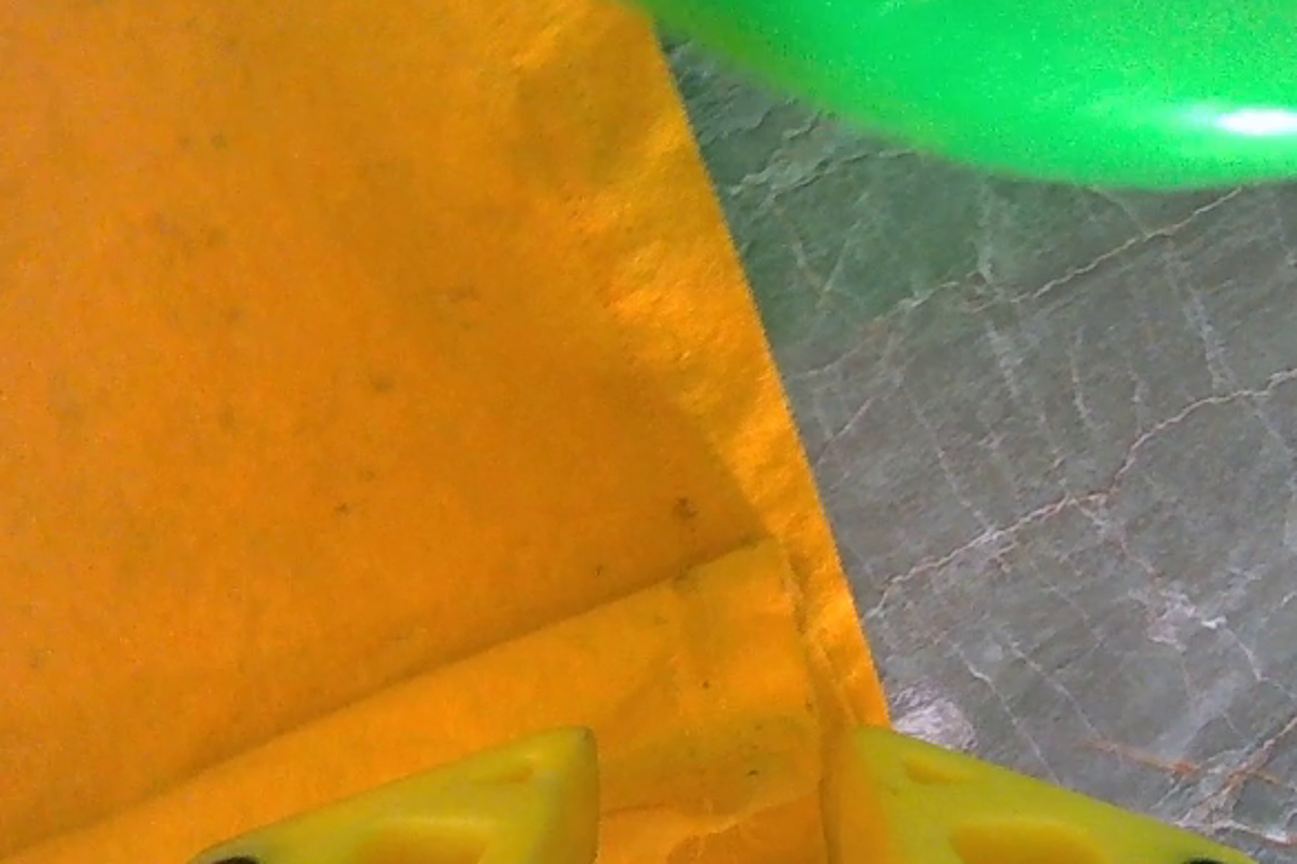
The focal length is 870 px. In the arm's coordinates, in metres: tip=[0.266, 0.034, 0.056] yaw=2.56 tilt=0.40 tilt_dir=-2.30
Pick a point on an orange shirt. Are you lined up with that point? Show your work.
Orange shirt: at (334, 318)
Spot straight below the gripper: (706, 660)
Error right in the image ≈ -0.054 m
Error up in the image ≈ 0.052 m
Image right, in the arm's axes = (cos(yaw), sin(yaw)) = (cos(2.56), sin(2.56)) = (-0.836, 0.549)
Image up, in the arm's axes = (-sin(yaw), cos(yaw)) = (-0.549, -0.836)
Move = error right × image right + error up × image up = -0.054 × (-0.836, 0.549) + 0.052 × (-0.549, -0.836) = (0.017, -0.073) m
Goal = tip + move = (0.266, 0.034) + (0.017, -0.073) = (0.283, -0.039) m
Length of the move = √(0.017² + (-0.073)²) = 0.075 m
Lined up (within 0.02 m)? 0.075 ≥ 0.02, so no
